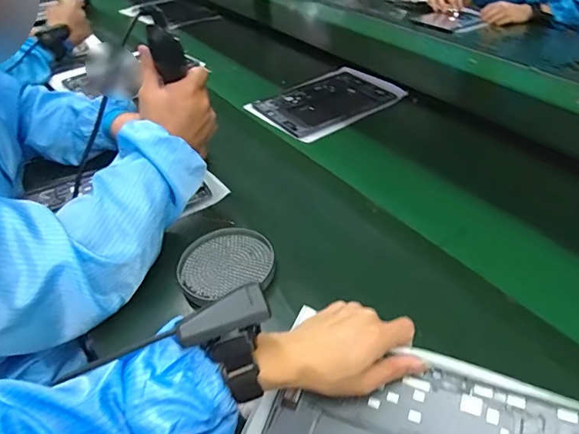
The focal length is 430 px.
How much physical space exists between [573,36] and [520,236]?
3.537ft

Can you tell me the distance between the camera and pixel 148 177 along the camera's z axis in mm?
529

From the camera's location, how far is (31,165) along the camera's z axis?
770 millimetres

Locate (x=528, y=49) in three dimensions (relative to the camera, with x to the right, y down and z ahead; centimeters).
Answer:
(72.2, -50.6, 124.4)

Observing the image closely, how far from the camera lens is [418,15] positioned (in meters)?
1.465

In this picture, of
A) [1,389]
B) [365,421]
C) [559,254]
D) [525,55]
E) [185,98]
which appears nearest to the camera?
[1,389]

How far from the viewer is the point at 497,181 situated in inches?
29.90

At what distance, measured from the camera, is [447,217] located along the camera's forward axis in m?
0.766

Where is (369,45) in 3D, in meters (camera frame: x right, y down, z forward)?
(0.388, -0.834, 2.057)

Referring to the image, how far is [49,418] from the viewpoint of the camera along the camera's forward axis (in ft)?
0.973

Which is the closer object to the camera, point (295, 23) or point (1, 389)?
point (1, 389)

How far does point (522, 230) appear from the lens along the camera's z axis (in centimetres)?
71.9

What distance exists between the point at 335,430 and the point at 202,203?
389 mm

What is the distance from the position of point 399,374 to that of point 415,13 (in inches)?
56.77

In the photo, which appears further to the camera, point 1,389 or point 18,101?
point 18,101

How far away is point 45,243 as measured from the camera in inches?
17.81

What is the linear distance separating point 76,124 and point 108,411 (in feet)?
1.803

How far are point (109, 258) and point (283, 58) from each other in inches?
67.03

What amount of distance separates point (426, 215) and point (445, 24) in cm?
94.4

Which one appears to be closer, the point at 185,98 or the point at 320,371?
the point at 320,371

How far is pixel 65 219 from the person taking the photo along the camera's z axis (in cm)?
49.5

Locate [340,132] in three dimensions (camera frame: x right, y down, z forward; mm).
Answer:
(96, -157, 792)

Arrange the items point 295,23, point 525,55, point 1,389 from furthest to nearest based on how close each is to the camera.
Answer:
point 295,23 > point 525,55 > point 1,389
